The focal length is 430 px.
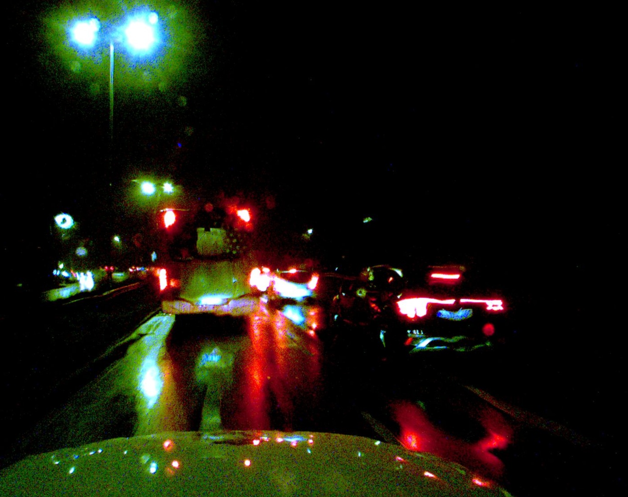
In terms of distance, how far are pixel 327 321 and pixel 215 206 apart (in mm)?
4406

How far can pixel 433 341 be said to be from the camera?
6.44 metres

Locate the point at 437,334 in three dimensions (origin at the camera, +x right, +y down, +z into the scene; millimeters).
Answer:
(1676, 1192, 6427)

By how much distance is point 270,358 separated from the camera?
725cm

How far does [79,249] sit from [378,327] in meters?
77.7

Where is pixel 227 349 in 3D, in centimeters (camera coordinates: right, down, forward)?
(-212, 249, 1049)

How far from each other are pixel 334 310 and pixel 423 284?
3372mm

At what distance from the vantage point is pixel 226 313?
34.7ft

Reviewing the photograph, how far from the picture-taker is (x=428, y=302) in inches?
256

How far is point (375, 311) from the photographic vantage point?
7225 mm

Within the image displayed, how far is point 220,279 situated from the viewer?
10574 mm

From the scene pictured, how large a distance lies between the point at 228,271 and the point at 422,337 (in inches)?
220

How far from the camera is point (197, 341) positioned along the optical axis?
34.3 feet

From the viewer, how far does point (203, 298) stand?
10.5 meters

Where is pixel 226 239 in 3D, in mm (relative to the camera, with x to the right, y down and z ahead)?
(-2177, -235, 10658)

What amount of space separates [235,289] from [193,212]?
7.14ft

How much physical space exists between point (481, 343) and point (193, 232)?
22.3 ft

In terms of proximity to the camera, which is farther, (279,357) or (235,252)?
(235,252)

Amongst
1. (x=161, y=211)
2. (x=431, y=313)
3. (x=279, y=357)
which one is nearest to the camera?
(x=431, y=313)

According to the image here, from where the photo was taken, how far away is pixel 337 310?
9660 mm

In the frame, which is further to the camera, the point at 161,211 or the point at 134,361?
the point at 161,211

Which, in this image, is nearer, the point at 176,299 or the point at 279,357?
the point at 279,357

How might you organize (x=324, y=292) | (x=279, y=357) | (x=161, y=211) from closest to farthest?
1. (x=279, y=357)
2. (x=161, y=211)
3. (x=324, y=292)
